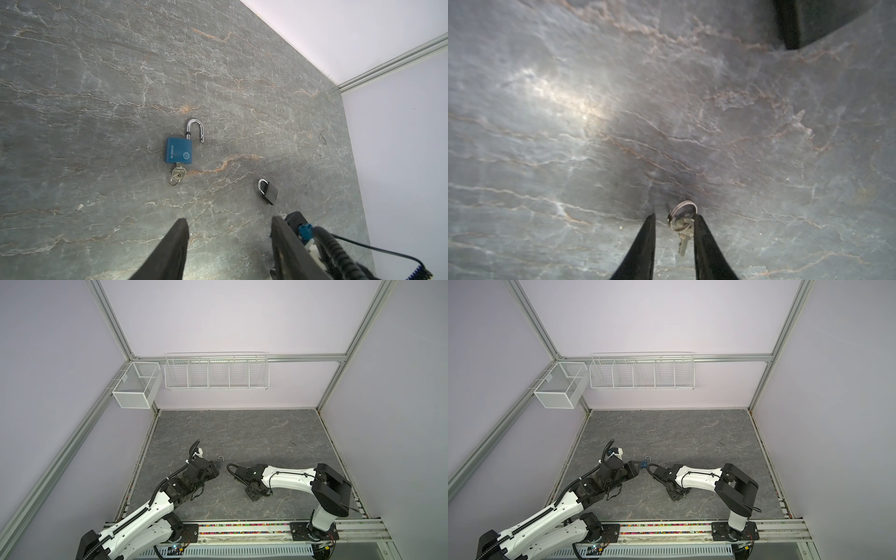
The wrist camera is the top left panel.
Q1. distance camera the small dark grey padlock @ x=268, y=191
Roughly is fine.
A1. around 31 centimeters

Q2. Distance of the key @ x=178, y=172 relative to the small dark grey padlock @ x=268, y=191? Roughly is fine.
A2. around 18 centimeters

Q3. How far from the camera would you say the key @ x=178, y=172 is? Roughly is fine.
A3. around 23 centimeters

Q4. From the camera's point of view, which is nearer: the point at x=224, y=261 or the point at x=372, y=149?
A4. the point at x=224, y=261

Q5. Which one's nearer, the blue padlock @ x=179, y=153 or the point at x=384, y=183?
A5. the blue padlock @ x=179, y=153

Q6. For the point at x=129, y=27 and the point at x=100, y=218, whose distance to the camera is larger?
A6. the point at x=129, y=27

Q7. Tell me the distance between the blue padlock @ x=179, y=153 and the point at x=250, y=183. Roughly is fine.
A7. around 15 centimeters

